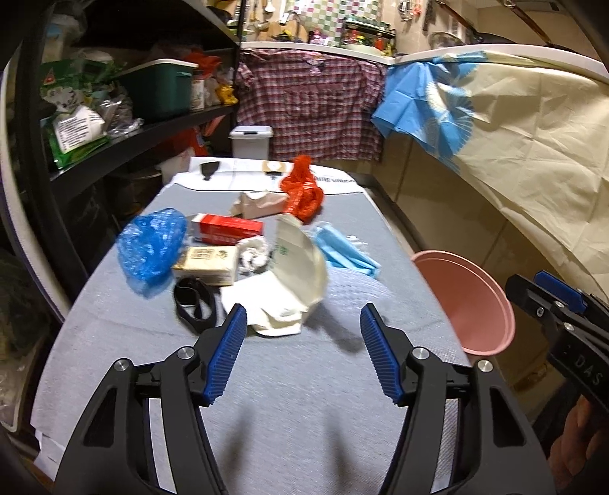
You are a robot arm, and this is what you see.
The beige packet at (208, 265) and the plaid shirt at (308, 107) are 1128 mm apart.
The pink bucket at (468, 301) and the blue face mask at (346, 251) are 357 mm apart.
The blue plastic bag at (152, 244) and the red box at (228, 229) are 107 mm apart.
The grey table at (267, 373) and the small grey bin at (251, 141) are 1002 mm apart.
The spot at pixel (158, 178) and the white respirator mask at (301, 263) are 539 mm apart.
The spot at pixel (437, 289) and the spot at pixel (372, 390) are 374 mm apart.
